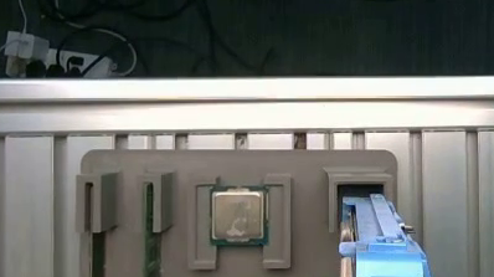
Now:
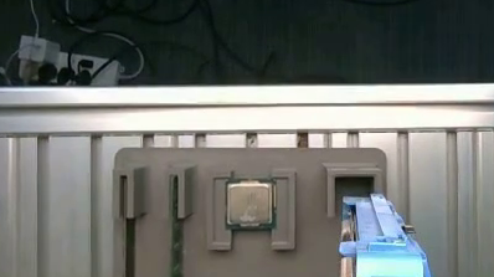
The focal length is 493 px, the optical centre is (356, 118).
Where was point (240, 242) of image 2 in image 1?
[226, 260]
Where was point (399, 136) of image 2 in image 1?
[411, 136]
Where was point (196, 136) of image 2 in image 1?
[177, 136]
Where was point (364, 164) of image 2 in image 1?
[371, 169]
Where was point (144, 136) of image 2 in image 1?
[117, 136]
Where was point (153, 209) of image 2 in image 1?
[125, 221]
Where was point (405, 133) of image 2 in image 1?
[418, 133]
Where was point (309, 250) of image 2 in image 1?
[307, 269]
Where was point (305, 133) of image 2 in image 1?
[303, 133]
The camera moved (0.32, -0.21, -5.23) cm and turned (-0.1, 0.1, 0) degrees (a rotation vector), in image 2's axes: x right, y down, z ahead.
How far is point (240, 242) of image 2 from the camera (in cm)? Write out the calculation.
In image 1: (226, 260)
Lens distortion: small
Corrected for the turn = (226, 260) rotated by (0.1, -0.1, 0) degrees = (225, 259)
Shift in y = 259 - 242 = 17 px
Pixels from centre = 259 - 118 = 141 px
Depth = (focal length * move down - pixels from centre * move ahead) / shift = (493 * (-0.21) - 141 * (-5.23)) / 17 = (-103.53 - (-737.43)) / 17 = 633.9 / 17 = 37.3 cm
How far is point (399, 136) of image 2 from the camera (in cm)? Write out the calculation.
In image 1: (411, 136)
Lens distortion: small
Corrected for the turn = (411, 136) rotated by (0.1, -0.1, 0) degrees = (410, 135)
Shift in x = 410 - 399 = 11 px
Pixels from centre = 410 - 356 = 54 px
Depth = (focal length * move right - pixels from centre * move ahead) / shift = (493 * 0.32 - 54 * (-5.23)) / 11 = (157.76 - (-282.42)) / 11 = 440.18 / 11 = 40.0 cm
